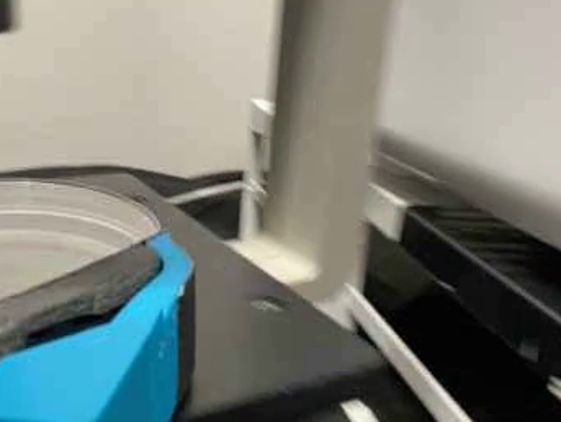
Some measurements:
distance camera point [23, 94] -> 783 millimetres.
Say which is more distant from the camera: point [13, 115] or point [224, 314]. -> Point [13, 115].
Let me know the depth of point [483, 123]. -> 337 millimetres.
